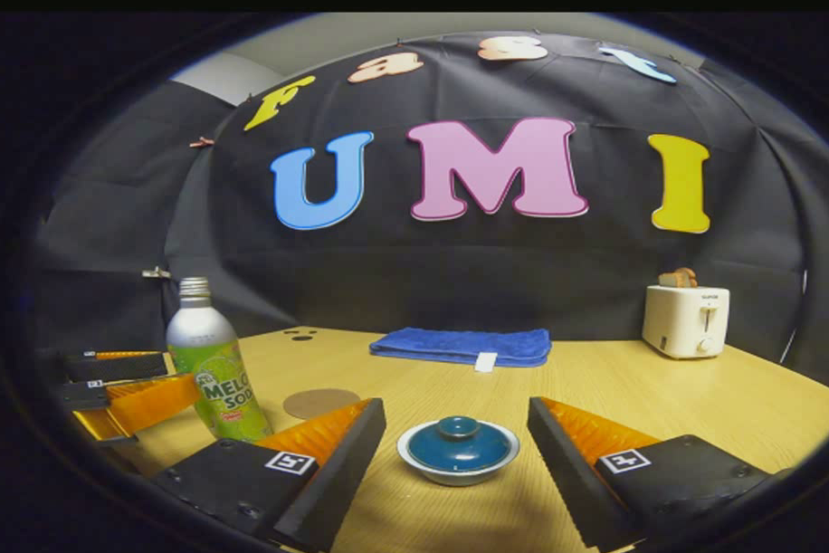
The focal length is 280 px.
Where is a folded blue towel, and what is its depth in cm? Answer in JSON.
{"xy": [462, 345], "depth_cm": 53.1}
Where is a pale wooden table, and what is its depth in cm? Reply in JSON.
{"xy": [599, 389], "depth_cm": 32.6}
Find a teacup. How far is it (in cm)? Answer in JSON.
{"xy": [459, 451], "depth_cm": 15.2}
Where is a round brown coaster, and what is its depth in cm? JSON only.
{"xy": [321, 403], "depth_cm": 29.2}
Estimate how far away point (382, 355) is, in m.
0.508
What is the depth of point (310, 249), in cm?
61.4
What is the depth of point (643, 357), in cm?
43.3
